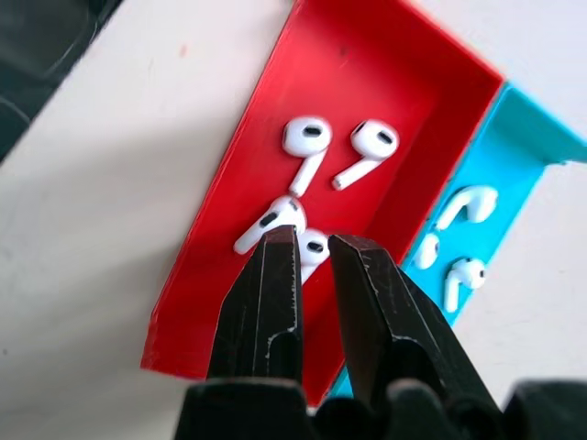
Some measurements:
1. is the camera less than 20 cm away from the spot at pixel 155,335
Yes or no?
yes
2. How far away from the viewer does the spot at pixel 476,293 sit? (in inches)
7.7 in
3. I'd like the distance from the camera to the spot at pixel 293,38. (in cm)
13.6 cm
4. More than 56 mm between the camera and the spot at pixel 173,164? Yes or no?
yes
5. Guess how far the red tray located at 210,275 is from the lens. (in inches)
6.0 in
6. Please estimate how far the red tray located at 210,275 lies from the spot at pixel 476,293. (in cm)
14.2 cm
